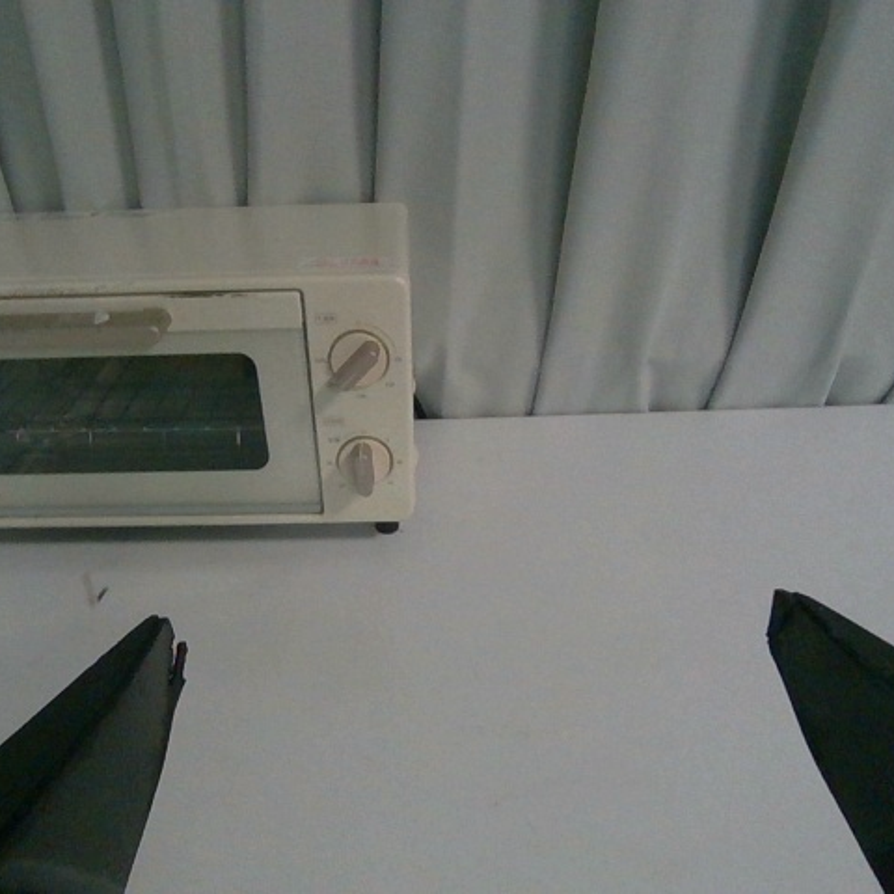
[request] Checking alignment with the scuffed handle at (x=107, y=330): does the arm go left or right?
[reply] left
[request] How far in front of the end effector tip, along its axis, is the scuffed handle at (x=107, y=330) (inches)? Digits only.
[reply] 12.4
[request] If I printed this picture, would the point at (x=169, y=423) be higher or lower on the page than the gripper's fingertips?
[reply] higher
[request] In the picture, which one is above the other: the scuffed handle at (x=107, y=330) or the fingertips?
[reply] the scuffed handle at (x=107, y=330)
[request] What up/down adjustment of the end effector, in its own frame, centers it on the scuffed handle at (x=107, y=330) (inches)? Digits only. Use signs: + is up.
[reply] -3.0
